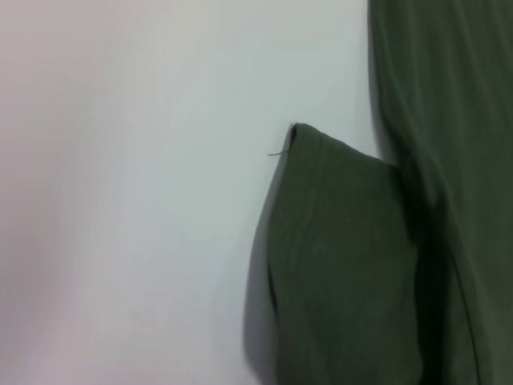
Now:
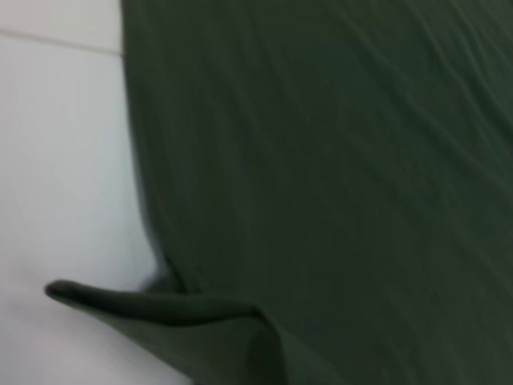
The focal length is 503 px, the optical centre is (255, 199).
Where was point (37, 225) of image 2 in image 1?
[282, 66]
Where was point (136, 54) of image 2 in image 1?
out of view
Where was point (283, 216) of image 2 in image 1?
[492, 154]
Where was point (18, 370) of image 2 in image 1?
[253, 192]
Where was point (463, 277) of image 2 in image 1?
out of view
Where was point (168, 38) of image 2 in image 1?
out of view
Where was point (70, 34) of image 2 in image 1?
out of view
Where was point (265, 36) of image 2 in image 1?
out of view
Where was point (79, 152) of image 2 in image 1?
[323, 16]
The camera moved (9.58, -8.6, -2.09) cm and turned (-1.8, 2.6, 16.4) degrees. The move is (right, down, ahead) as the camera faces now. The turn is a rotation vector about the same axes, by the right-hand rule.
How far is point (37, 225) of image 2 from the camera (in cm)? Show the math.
In image 1: (282, 66)
Lens distortion: small
Corrected for the turn = (282, 66) rotated by (1.8, -2.6, -16.4) degrees = (218, 50)
Parallax in x = 218 - 37 = 181 px
Pixels from centre = 218 - 255 = -37 px
Depth = (focal length * move right - pixels from centre * move ahead) / parallax = (503 * 9.58 - (-37) * (-2.09)) / 181 = (4818.74 - 77.33) / 181 = 4741.41 / 181 = 26.2 cm
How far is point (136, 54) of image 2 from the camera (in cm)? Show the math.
In image 1: out of view, so can't triangulate
Estimated depth ~ 34.6 cm
